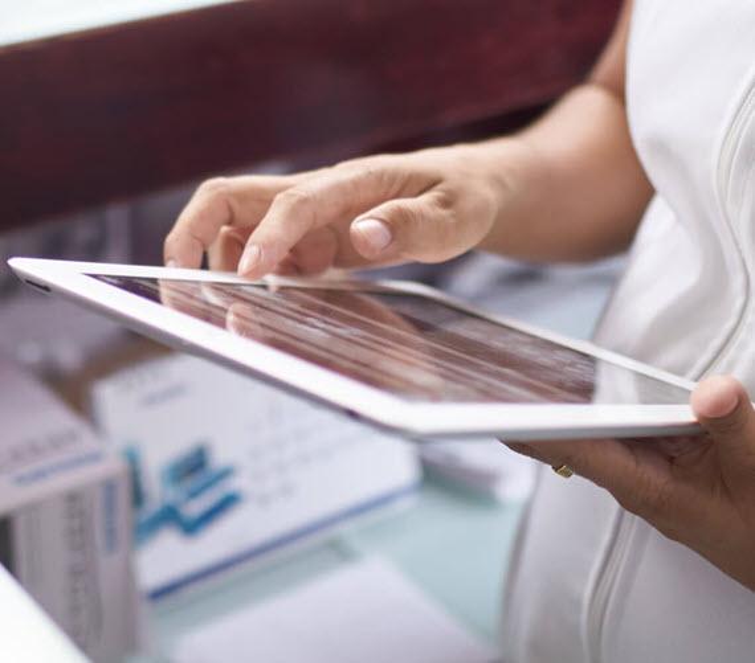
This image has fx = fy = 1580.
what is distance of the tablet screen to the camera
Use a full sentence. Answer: Relative to the camera, the tablet screen sits at a depth of 24.6in.
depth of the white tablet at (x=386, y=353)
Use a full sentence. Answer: The depth of the white tablet at (x=386, y=353) is 23.3in.
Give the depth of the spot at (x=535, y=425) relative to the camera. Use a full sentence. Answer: The distance from the camera to the spot at (x=535, y=425) is 20.9in.
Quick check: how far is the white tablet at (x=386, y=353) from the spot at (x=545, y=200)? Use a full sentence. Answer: A string stretched from the white tablet at (x=386, y=353) to the spot at (x=545, y=200) would measure 10.0in.
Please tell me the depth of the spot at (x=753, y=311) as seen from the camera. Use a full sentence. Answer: The z-distance from the camera to the spot at (x=753, y=311) is 27.0in.
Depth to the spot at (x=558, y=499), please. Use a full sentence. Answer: The spot at (x=558, y=499) appears at a camera distance of 31.1in.
